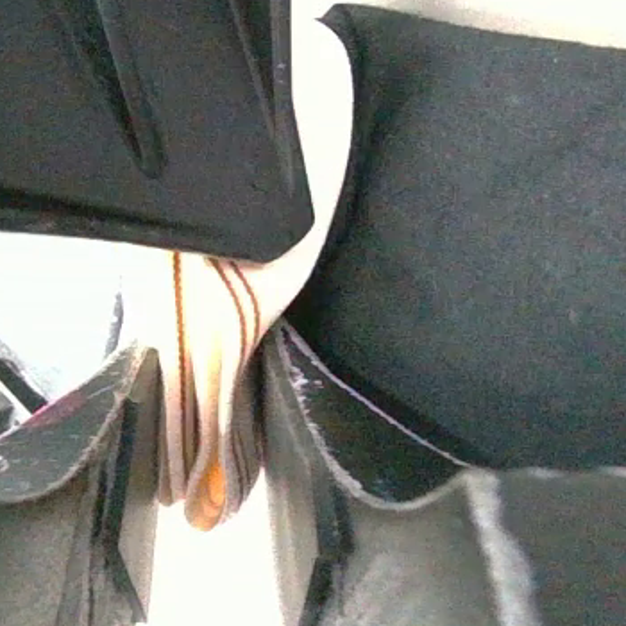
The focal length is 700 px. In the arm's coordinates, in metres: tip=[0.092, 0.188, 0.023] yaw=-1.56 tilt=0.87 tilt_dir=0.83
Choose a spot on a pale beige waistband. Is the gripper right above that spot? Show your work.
Pale beige waistband: pixel (219, 419)
Where the gripper would land: (263, 307)
Error right in the picture ≈ 0.019 m (as if seen from straight overhead; perspective puts the point's pixel left of the landing spot)
Error up in the picture ≈ -0.003 m
Picture right, in the arm's axes = (cos(yaw), sin(yaw)) = (cos(-1.56), sin(-1.56)) = (0.011, -1.000)
Picture up, in the arm's axes = (-sin(yaw), cos(yaw)) = (1.000, 0.011)
Move = error right × picture right + error up × picture up = 0.019 × (0.011, -1.000) + (-0.003) × (1.000, 0.011) = (-0.003, -0.019) m
Goal = tip + move = (0.092, 0.188) + (-0.003, -0.019) = (0.089, 0.169) m
Length of the move = √((-0.003)² + (-0.019)²) = 0.019 m
Lined up (within 0.02 m)? 0.019 < 0.02, so yes
